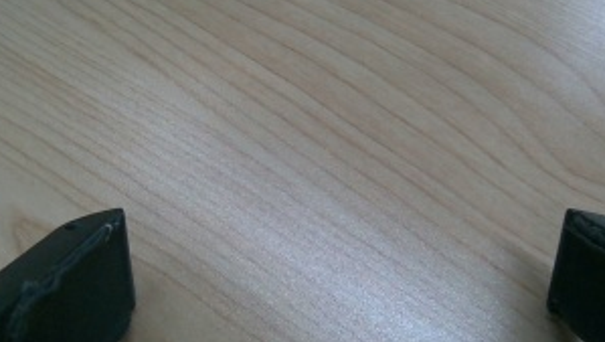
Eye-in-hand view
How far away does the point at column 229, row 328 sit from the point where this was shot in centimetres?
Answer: 9.4
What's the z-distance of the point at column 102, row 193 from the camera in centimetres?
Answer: 11.1
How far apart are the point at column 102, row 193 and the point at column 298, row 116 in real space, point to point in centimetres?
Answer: 5.5
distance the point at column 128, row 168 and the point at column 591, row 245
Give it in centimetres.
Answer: 10.4
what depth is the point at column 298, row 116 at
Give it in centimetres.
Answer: 12.3
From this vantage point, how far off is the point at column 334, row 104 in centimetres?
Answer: 12.5
